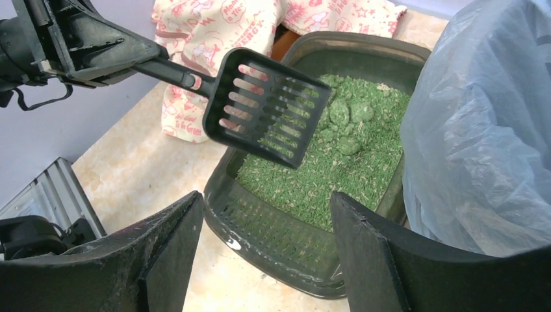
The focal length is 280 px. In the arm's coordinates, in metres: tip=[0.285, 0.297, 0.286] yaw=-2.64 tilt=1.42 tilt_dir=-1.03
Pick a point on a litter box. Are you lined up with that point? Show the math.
Litter box: pixel (290, 248)
Spot straight below the gripper: (321, 265)
Gap right in the image ≈ -0.036 m
Gap up in the image ≈ 0.021 m
Image right, in the arm's axes = (cos(yaw), sin(yaw)) = (cos(-2.64), sin(-2.64)) = (-0.877, -0.481)
Image up, in the arm's axes = (-sin(yaw), cos(yaw)) = (0.481, -0.877)
Move = gap right × image right + gap up × image up = -0.036 × (-0.877, -0.481) + 0.021 × (0.481, -0.877) = (0.042, -0.001) m
Goal = tip + move = (0.285, 0.297) + (0.042, -0.001) = (0.327, 0.296) m
Distance to move = √(0.042² + (-0.001)²) = 0.042 m
Lined up (within 0.02 m)? 0.042 ≥ 0.02, so no
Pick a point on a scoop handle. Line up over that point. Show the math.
Scoop handle: pixel (159, 68)
Spot straight below the gripper: (321, 265)
Gap right in the image ≈ -0.124 m
Gap up in the image ≈ 0.164 m
Image right, in the arm's axes = (cos(yaw), sin(yaw)) = (cos(-2.64), sin(-2.64)) = (-0.877, -0.481)
Image up, in the arm's axes = (-sin(yaw), cos(yaw)) = (0.481, -0.877)
Move = gap right × image right + gap up × image up = -0.124 × (-0.877, -0.481) + 0.164 × (0.481, -0.877) = (0.188, -0.084) m
Goal = tip + move = (0.285, 0.297) + (0.188, -0.084) = (0.473, 0.213) m
Distance to move = √(0.188² + (-0.084)²) = 0.206 m
Lined up to begin with (within 0.02 m)? 0.206 ≥ 0.02, so no
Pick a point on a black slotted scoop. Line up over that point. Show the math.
Black slotted scoop: pixel (266, 105)
Spot straight below the gripper: (321, 265)
Gap right in the image ≈ -0.027 m
Gap up in the image ≈ 0.134 m
Image right, in the arm's axes = (cos(yaw), sin(yaw)) = (cos(-2.64), sin(-2.64)) = (-0.877, -0.481)
Image up, in the arm's axes = (-sin(yaw), cos(yaw)) = (0.481, -0.877)
Move = gap right × image right + gap up × image up = -0.027 × (-0.877, -0.481) + 0.134 × (0.481, -0.877) = (0.088, -0.105) m
Goal = tip + move = (0.285, 0.297) + (0.088, -0.105) = (0.373, 0.192) m
Distance to move = √(0.088² + (-0.105)²) = 0.137 m
Lined up to begin with (within 0.02 m)? 0.137 ≥ 0.02, so no
